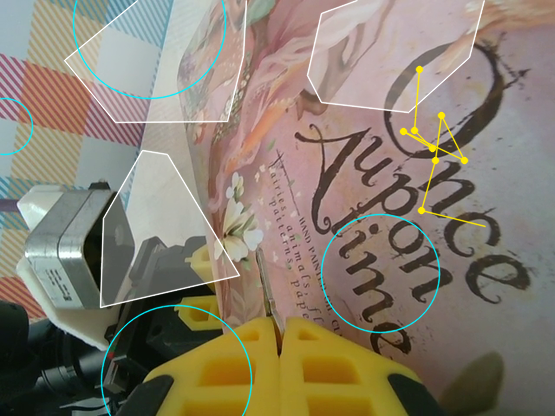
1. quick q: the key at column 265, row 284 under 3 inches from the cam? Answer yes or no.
No.
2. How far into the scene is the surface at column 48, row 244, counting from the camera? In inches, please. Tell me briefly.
The depth is 5.1 inches.
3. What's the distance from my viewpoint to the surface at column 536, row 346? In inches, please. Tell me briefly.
Close to 2.5 inches.
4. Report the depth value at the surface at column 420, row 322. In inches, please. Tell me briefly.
It's roughly 3.2 inches from the lens.
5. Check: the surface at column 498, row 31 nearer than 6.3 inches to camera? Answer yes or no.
Yes.
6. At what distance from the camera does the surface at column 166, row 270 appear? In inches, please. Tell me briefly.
7.8 inches, roughly.
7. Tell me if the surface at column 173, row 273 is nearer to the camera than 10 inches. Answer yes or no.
Yes.
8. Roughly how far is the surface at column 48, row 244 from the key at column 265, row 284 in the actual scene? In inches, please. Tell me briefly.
Straight line: 3.4 inches.
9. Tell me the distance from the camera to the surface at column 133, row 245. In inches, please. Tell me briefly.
7.1 inches or so.
